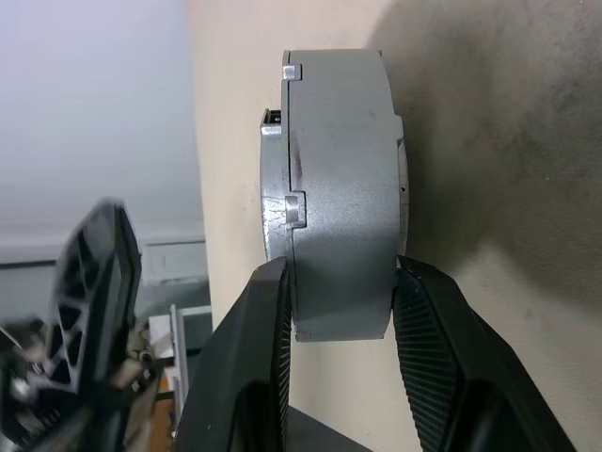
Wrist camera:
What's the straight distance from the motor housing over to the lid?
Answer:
around 1.7 centimetres
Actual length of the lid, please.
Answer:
around 7.9 centimetres
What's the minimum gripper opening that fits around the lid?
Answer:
around 3.5 centimetres
